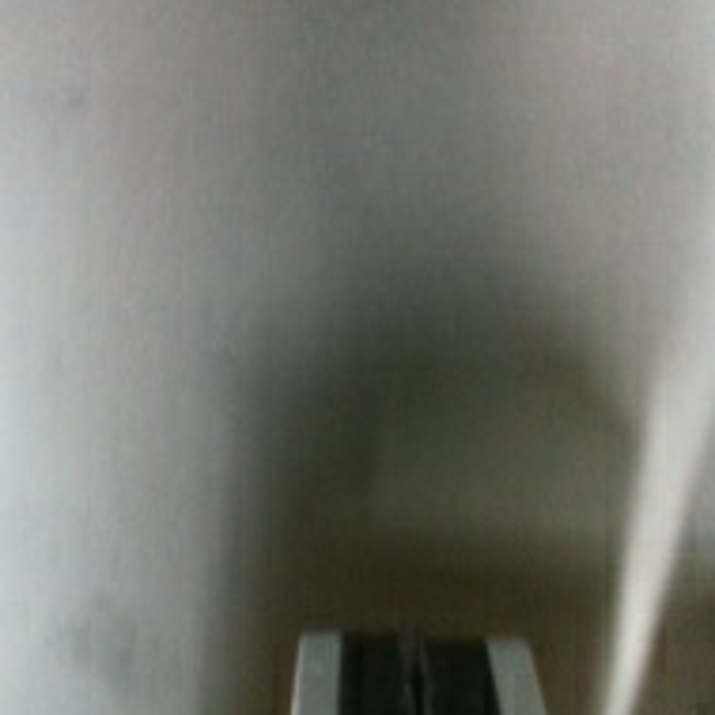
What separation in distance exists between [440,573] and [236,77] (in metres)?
0.062

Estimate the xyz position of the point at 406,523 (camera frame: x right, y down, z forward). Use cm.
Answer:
(0.9, 1.7, 11.0)

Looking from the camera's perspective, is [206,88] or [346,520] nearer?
[206,88]

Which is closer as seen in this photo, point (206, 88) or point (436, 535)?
point (206, 88)

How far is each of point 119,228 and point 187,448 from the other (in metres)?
0.024

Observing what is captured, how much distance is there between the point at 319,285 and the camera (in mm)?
98

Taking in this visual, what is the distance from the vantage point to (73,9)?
0.086m

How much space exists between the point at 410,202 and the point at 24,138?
2.31 inches

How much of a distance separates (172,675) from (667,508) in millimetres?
97

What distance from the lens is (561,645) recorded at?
0.387 feet

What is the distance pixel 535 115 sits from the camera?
0.295 ft

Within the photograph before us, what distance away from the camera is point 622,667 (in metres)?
0.120

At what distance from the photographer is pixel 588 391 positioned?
10.3 cm

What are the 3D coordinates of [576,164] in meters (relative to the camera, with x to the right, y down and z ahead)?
(0.034, -0.017, 0.092)

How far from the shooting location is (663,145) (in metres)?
0.091

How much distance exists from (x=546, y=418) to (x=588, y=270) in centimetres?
1.6

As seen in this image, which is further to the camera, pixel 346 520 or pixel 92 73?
pixel 346 520

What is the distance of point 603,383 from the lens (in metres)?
0.103

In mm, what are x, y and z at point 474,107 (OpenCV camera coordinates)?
(18, -21, 90)

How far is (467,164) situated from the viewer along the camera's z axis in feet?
0.302
